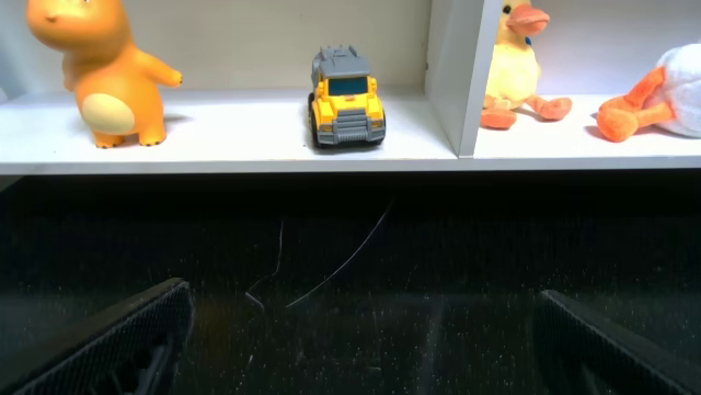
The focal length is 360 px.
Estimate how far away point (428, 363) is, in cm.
24.0
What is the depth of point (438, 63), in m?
0.358
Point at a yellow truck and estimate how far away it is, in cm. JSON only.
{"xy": [346, 110], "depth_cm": 28.6}
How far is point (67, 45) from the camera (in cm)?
26.3
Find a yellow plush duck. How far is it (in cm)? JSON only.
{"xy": [515, 71], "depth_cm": 32.9}
